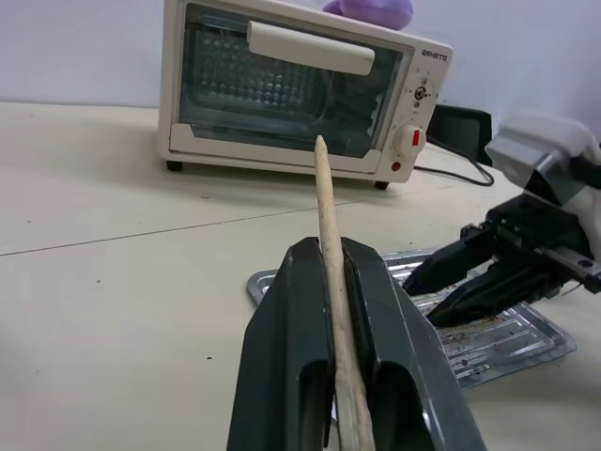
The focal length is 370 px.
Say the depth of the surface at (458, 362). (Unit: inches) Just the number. 9.4
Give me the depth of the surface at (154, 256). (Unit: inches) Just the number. 10.9
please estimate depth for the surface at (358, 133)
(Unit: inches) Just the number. 17.9
